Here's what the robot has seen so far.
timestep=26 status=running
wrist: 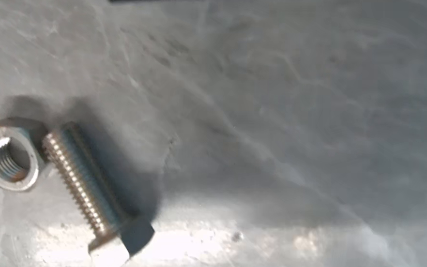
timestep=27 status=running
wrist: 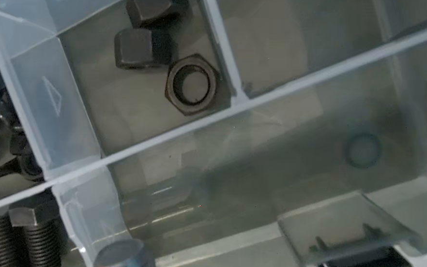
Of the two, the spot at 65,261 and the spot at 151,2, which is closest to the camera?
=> spot at 151,2
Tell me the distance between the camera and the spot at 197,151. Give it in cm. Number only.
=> 16.7
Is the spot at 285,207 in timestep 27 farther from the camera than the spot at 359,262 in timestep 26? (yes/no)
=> Yes.
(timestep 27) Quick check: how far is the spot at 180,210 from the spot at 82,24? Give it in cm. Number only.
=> 10.1
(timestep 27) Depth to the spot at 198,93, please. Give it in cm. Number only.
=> 16.5
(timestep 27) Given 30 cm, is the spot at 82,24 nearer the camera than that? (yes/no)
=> Yes.
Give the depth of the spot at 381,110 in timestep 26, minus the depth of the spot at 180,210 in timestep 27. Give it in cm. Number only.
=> -5.1
